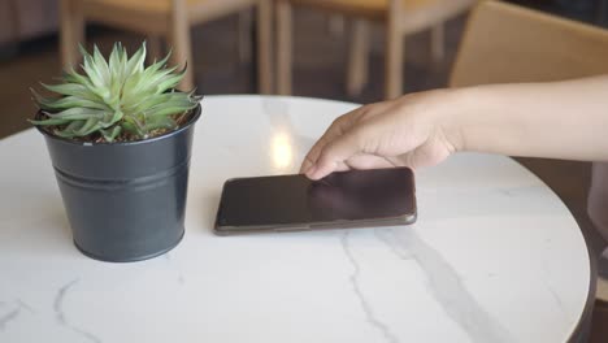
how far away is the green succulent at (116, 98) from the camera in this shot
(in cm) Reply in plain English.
Depth: 90.8 centimeters.
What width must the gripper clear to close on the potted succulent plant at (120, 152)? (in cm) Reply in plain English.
Something like 10.3 centimeters.
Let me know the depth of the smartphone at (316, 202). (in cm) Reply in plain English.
That's 101.7 centimeters.
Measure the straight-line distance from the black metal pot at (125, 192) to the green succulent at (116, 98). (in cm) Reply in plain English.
Just about 7.2 centimeters.
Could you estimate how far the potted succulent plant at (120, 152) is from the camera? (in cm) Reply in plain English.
Maybe 90.8 centimeters.
